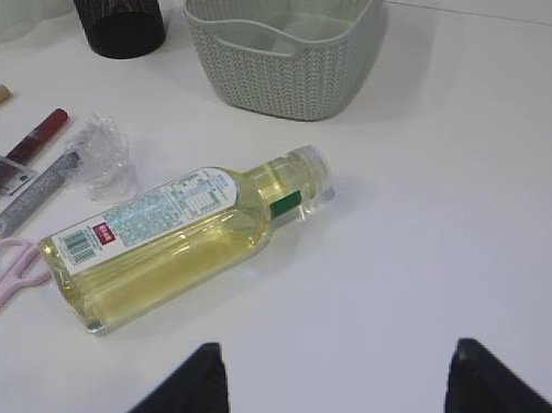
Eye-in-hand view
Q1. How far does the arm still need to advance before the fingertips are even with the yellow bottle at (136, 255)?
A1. 210 millimetres

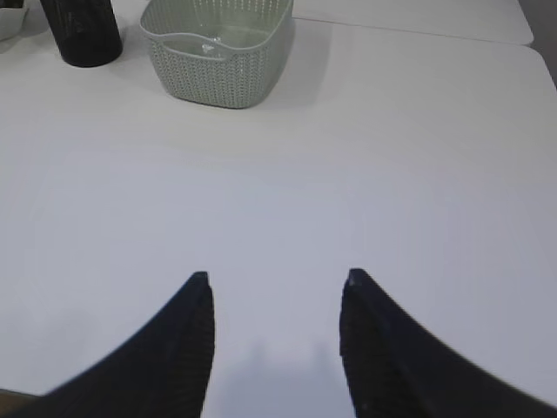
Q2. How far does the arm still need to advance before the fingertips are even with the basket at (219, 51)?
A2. 375 millimetres

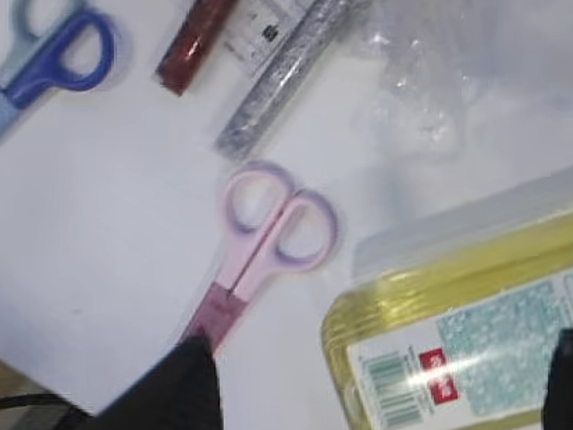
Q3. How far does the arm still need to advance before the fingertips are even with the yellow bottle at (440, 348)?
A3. 88 millimetres

